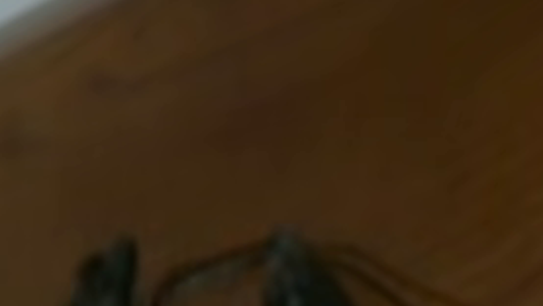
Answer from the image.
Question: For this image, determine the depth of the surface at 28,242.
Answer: 41.7 cm

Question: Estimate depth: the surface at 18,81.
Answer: 43.8 cm

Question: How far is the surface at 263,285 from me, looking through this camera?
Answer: 39.8 cm

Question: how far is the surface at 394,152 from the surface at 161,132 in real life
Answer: 14.9 cm

